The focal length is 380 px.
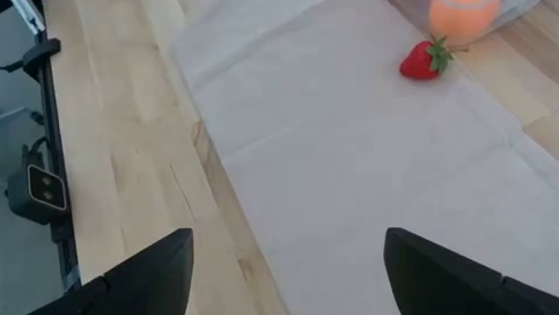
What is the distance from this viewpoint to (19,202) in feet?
1.098

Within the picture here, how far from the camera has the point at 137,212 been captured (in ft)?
1.188

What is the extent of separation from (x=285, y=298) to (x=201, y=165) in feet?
0.501

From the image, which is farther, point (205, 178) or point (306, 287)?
point (205, 178)

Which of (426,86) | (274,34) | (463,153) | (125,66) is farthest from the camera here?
(125,66)

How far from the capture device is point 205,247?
12.91 inches

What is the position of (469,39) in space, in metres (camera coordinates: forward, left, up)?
(0.350, -0.169, 0.105)

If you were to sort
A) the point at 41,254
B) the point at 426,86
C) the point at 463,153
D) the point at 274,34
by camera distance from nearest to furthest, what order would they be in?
1. the point at 463,153
2. the point at 426,86
3. the point at 274,34
4. the point at 41,254

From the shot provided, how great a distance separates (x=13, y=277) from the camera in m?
1.406

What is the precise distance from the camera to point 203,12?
471mm

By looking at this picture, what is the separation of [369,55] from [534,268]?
22.8 cm

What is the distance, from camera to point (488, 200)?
0.289 m

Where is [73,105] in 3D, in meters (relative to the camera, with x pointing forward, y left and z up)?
(0.459, 0.258, 0.064)

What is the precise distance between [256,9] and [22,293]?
1500mm

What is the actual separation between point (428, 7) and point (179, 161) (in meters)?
0.275

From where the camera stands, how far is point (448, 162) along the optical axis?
0.310 m

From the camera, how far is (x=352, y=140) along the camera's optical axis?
13.36 inches

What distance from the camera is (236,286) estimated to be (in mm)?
305

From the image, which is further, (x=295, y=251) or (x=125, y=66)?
(x=125, y=66)

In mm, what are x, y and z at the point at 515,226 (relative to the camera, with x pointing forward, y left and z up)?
(277, -170, -50)

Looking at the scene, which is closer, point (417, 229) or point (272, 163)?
point (417, 229)

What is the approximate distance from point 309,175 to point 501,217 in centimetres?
15.0

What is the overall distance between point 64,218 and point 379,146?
321 mm
